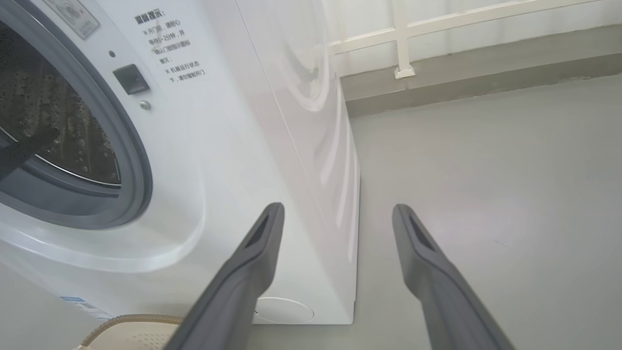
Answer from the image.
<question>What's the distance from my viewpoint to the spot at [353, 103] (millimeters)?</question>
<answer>932mm.</answer>
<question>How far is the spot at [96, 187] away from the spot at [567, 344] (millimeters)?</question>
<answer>707mm.</answer>
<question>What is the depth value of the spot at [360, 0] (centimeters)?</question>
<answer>82.9cm.</answer>
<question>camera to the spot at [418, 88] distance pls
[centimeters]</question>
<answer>87.6cm.</answer>
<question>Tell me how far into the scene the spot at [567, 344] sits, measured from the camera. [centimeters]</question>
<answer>33.9cm.</answer>
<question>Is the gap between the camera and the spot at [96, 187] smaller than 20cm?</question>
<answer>No.</answer>
